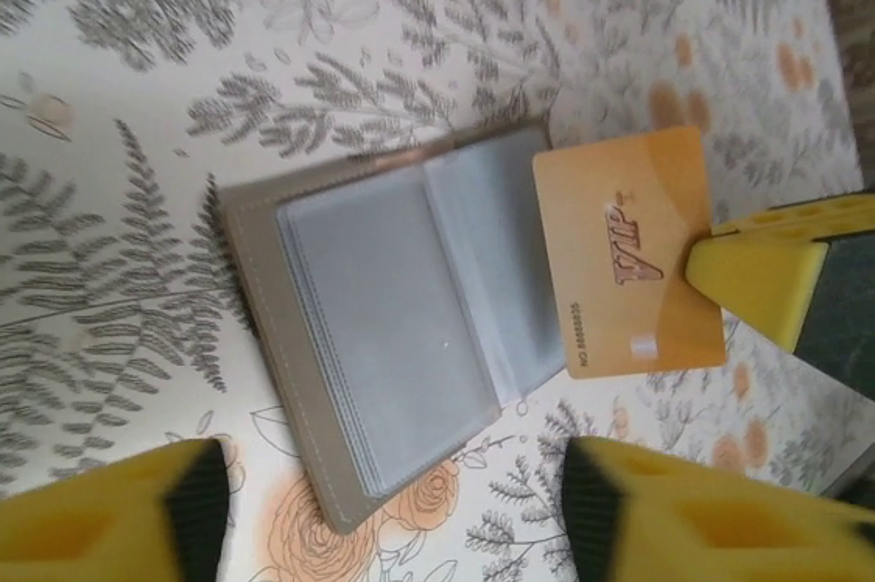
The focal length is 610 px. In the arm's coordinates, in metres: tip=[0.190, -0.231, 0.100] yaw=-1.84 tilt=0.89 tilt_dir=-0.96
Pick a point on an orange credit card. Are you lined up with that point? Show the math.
Orange credit card: pixel (623, 251)
Going straight down, the gripper lands at: (188, 424)
Gap right in the picture ~ 0.133 m
Gap up in the picture ~ 0.052 m
Picture right, in the arm's axes = (cos(yaw), sin(yaw)) = (cos(-1.84), sin(-1.84)) = (-0.266, -0.964)
Picture up, in the arm's axes = (-sin(yaw), cos(yaw)) = (0.964, -0.266)
Move = gap right * picture right + gap up * picture up = 0.133 * (-0.266, -0.964) + 0.052 * (0.964, -0.266) = (0.015, -0.142) m
New position = tip + move = (0.190, -0.231) + (0.015, -0.142) = (0.205, -0.373) m
Distance to move = sqrt(0.015**2 + (-0.142)**2) = 0.143 m
Lined up (within 0.02 m)? 0.143 >= 0.02, so no
